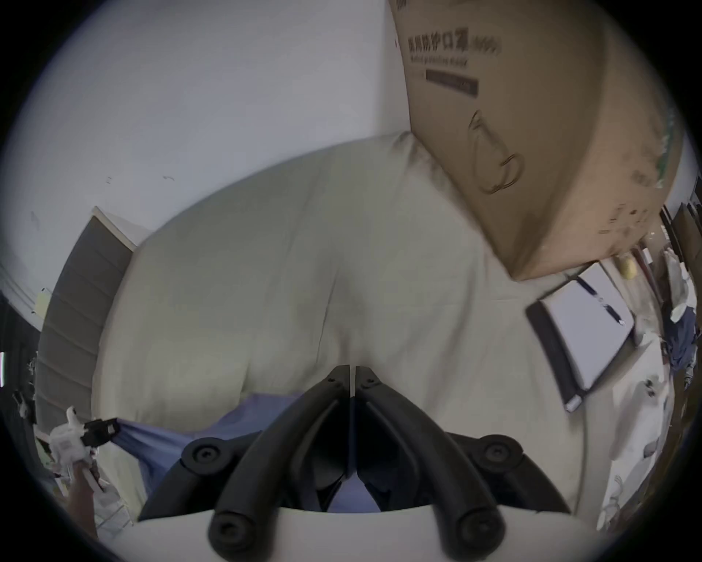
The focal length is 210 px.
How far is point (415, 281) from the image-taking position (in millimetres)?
280

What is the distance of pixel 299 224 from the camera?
1.292 ft

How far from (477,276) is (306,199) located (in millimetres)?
377

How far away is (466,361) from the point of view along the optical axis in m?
0.213

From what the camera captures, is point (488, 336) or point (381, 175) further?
point (381, 175)

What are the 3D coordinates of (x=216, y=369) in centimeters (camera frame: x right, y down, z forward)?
(-21.8, 14.3, 27.2)

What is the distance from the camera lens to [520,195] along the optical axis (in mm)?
189

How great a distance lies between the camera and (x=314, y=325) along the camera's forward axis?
0.914ft

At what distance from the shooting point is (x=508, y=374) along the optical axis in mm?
188

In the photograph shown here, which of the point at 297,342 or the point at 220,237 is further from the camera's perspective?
the point at 220,237

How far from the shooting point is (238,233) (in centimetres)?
43.9

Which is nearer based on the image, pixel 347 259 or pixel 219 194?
pixel 347 259

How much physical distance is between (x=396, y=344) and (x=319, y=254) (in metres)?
0.189

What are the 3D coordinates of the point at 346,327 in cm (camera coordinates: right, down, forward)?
(-0.5, 6.0, 26.8)

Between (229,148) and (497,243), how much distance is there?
0.812m

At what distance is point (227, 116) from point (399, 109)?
0.549m

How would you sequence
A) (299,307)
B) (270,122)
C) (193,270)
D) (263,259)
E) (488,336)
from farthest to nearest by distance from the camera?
(270,122)
(193,270)
(263,259)
(299,307)
(488,336)

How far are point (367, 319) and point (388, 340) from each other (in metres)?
0.039

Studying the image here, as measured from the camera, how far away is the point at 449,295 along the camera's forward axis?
10.21 inches

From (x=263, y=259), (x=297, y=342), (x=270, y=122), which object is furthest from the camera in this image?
(x=270, y=122)

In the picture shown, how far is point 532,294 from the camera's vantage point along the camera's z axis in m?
0.227

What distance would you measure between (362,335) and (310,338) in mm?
71

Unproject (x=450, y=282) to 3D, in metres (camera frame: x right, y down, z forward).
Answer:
(0.138, 0.002, 0.268)
